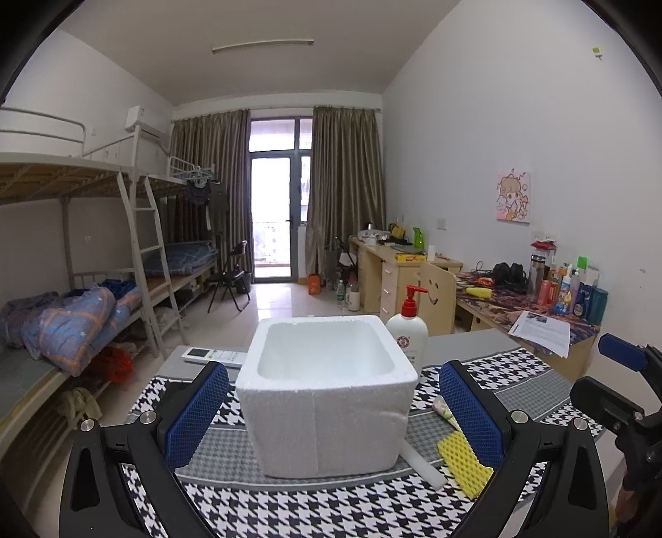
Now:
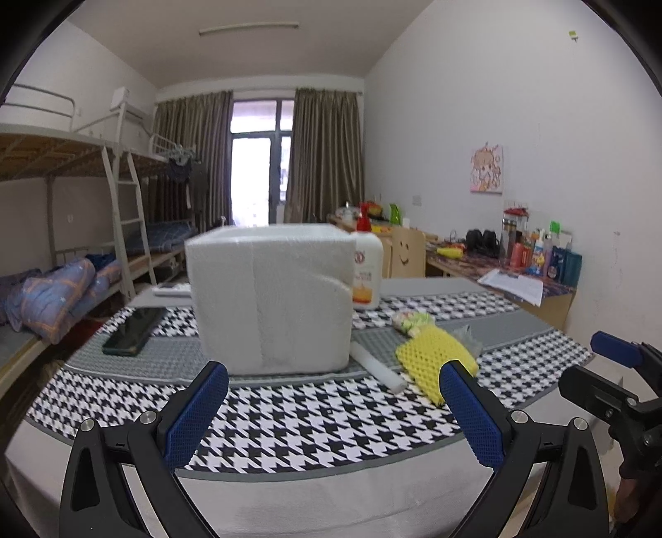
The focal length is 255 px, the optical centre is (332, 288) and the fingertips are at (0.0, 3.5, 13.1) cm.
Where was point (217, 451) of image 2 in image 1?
out of view
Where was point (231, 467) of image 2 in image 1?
out of view
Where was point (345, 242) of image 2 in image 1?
[407, 382]
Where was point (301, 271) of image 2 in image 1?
[362, 411]
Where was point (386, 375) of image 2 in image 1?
[428, 472]
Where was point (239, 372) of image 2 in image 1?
[294, 476]
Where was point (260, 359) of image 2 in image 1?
[315, 469]
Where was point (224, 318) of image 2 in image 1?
[281, 443]
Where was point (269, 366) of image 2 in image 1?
[324, 472]
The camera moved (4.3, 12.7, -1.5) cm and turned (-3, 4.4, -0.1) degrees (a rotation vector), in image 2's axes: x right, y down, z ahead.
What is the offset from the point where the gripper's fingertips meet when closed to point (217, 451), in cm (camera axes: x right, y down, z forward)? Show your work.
Match in image 1: out of view, so can't triangulate
Estimated depth ≈ 17.8 cm
Right of the camera ≈ -10.4 cm
Down from the camera ≈ 14.7 cm
From the fingertips = (right, down, depth) − fingertips = (-10.4, 14.7, 17.8) − (0.0, 3.5, 13.1) = (-10.4, 11.2, 4.7) cm
Between the fingers? no
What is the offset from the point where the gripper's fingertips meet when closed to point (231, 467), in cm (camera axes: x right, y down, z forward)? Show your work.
Match in image 1: out of view, so can't triangulate
Estimated depth ≈ 16.4 cm
Right of the camera ≈ -8.7 cm
Down from the camera ≈ 15.3 cm
From the fingertips = (right, down, depth) − fingertips = (-8.7, 15.3, 16.4) − (0.0, 3.5, 13.1) = (-8.7, 11.8, 3.3) cm
Between the fingers? no
